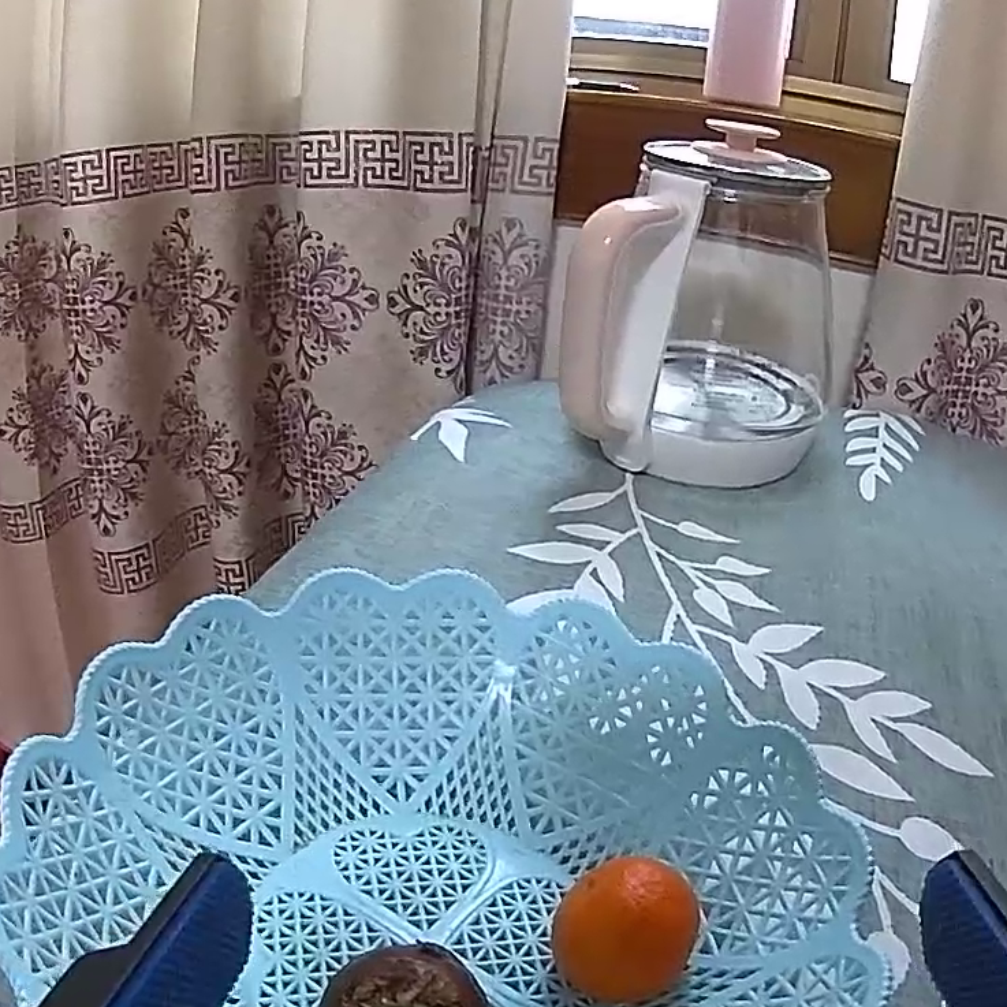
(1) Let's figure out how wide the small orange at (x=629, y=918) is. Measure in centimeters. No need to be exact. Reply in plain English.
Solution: Looks like 3cm.
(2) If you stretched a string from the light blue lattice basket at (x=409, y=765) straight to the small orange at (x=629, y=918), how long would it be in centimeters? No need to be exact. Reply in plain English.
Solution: About 10cm, straight-line.
